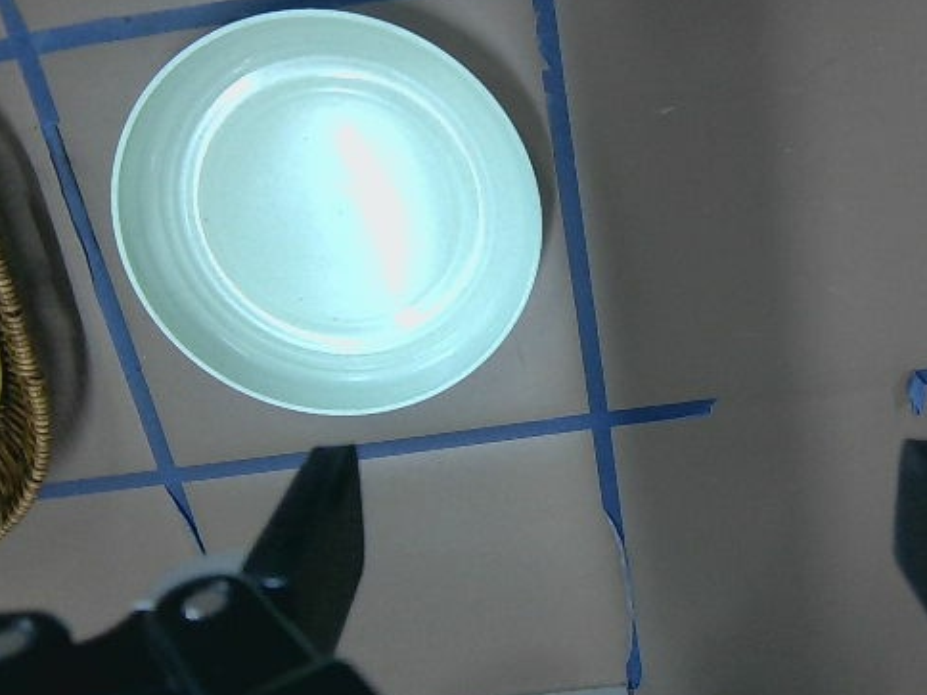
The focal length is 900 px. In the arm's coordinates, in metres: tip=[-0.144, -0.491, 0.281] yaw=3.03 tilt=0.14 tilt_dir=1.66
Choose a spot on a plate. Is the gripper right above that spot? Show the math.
Plate: at (328, 228)
Where the gripper would land: (582, 129)
Error right in the picture ≈ -0.124 m
Error up in the picture ≈ -0.045 m
Picture right, in the arm's axes = (cos(yaw), sin(yaw)) = (cos(3.03), sin(3.03)) = (-0.994, 0.111)
Picture up, in the arm's axes = (-sin(yaw), cos(yaw)) = (-0.111, -0.994)
Move = error right × picture right + error up × picture up = -0.124 × (-0.994, 0.111) + (-0.045) × (-0.111, -0.994) = (0.128, 0.031) m
Target = tip + move = (-0.144, -0.491) + (0.128, 0.031) = (-0.016, -0.460) m
Length of the move = √(0.128² + 0.031²) = 0.132 m
Lined up (within 0.02 m)? 0.132 ≥ 0.02, so no
